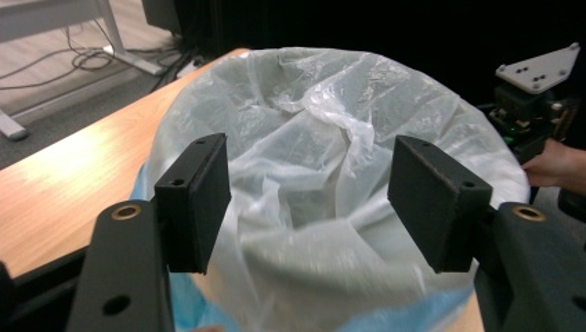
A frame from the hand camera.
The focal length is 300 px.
Input: What depth does the camera see the point at (532, 78) at (m)? Reply in plain English.
Output: From the look of it, the point at (532, 78) is 0.30 m from the camera.
Input: Pick the farther one: the point at (228, 127) or the point at (61, 108). Reply in plain English.
Output: When the point at (228, 127) and the point at (61, 108) are compared by camera distance, the farther is the point at (61, 108).
Input: Can you tell if the point at (25, 26) is more than 4 m away from the camera? Return a boolean.
Output: false
Input: Need depth of the point at (531, 226) from the camera. [m] Reply in plain English.
Output: The point at (531, 226) appears at a camera distance of 0.07 m.
Input: How far is the point at (140, 79) from where the picture was taken (m)? Reply in plain English.
Output: From the lens, the point at (140, 79) is about 1.76 m away.
Input: Let me know whether the point at (42, 17) is farther from the camera than 0.72 m. Return a boolean.
Output: true
